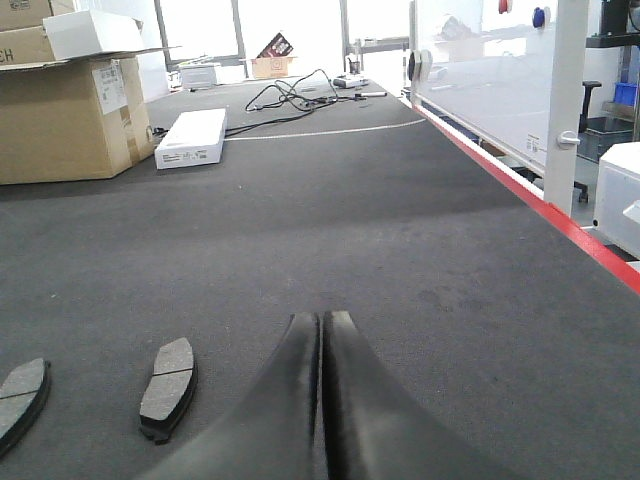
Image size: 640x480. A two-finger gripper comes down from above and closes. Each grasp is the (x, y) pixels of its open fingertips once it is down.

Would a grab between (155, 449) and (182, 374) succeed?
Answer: No

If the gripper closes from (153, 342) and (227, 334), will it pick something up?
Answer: No

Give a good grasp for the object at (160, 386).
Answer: [[139, 390], [210, 380]]

